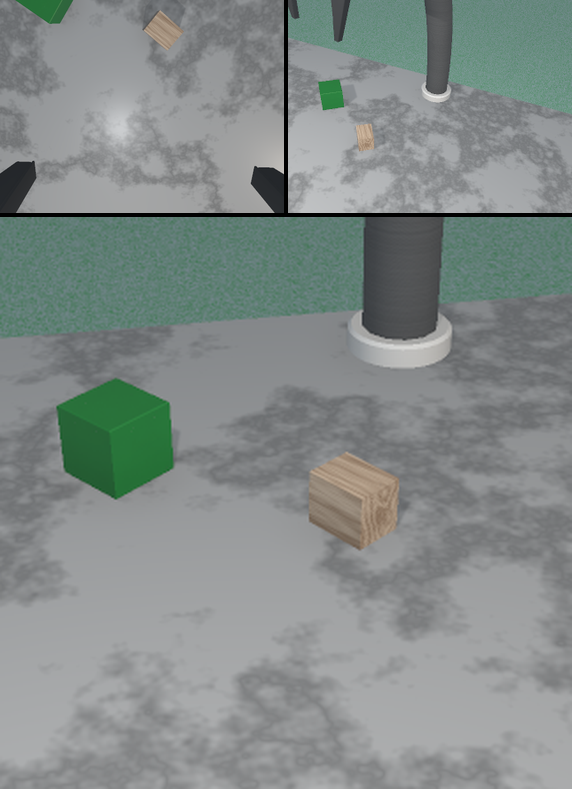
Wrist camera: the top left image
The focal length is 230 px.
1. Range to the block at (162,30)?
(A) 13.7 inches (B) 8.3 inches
A
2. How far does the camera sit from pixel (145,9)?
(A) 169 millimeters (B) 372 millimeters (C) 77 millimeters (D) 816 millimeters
B
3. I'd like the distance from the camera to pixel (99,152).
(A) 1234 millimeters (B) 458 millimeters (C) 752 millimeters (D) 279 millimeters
B
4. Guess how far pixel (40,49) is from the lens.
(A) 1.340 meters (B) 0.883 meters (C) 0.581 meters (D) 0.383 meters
D
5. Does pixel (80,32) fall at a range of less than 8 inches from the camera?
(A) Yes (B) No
B
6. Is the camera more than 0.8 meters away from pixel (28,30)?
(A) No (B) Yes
A
